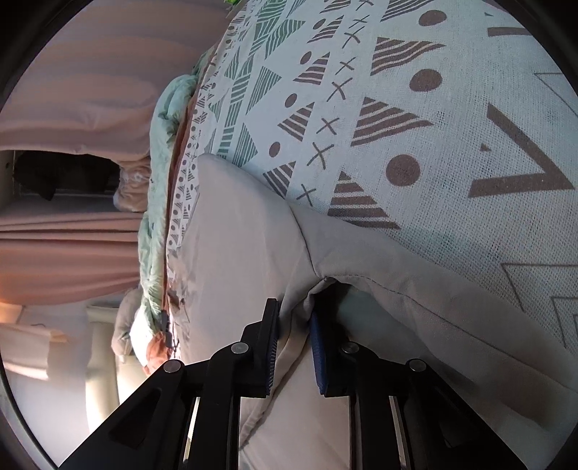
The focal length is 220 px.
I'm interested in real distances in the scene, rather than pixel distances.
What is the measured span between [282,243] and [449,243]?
0.293 feet

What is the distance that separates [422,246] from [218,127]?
0.337 meters

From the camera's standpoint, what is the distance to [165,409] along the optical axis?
4.5 cm

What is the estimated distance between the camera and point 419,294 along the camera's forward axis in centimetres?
6.6

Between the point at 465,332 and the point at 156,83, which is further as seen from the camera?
the point at 156,83

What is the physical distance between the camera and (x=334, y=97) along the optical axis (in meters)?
0.111

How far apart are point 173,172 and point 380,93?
2.432ft

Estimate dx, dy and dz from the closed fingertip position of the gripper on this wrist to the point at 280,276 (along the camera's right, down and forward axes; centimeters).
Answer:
(-0.8, -2.1, 0.2)

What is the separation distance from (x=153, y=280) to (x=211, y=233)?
0.793 metres

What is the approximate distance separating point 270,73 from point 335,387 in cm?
25.9

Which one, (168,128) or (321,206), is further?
(168,128)

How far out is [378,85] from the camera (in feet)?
0.276

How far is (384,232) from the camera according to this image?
8.9 cm

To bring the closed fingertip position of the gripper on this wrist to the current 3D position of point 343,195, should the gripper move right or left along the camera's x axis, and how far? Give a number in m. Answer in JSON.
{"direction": "right", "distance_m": 0.025}

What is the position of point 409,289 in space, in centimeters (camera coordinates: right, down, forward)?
(4.1, 1.4, 6.9)

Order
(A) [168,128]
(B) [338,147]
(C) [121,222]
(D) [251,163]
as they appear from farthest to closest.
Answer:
(C) [121,222] > (A) [168,128] > (D) [251,163] > (B) [338,147]

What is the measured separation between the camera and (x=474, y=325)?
51 millimetres

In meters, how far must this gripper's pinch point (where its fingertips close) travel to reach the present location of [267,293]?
0.024

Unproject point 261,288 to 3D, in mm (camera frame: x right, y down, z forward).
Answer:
(-21, 27, 153)

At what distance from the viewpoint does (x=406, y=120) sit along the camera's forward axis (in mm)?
76

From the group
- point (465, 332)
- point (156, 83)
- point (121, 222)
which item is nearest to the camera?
point (465, 332)

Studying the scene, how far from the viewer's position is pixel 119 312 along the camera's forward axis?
1.104 m

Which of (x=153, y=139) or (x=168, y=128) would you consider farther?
(x=153, y=139)

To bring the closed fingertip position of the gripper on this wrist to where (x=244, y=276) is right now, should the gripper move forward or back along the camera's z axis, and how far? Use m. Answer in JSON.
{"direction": "forward", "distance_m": 0.052}

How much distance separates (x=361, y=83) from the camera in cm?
9.3

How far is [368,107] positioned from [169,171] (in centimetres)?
75.2

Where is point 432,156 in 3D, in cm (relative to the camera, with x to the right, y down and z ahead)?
(5.4, -3.6, 6.8)
